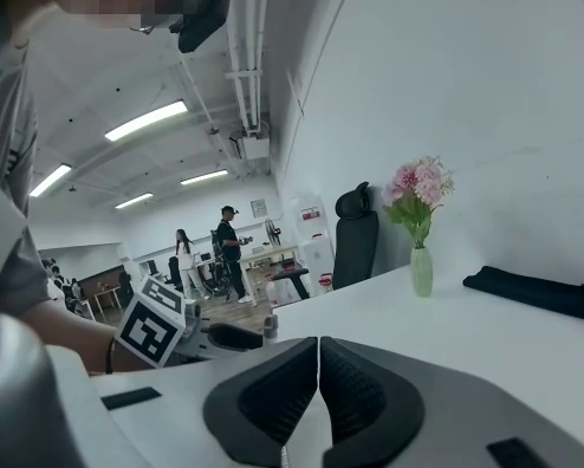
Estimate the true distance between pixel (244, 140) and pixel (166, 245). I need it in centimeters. It's about 404.4 cm.
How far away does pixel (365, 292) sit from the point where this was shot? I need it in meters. Roughly 0.502 m.
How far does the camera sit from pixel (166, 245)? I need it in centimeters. Around 511.7 cm.
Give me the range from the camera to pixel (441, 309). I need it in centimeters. Roughly 29.2 cm.
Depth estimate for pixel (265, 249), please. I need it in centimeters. About 321.9 cm.
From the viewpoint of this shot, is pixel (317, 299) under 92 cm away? yes
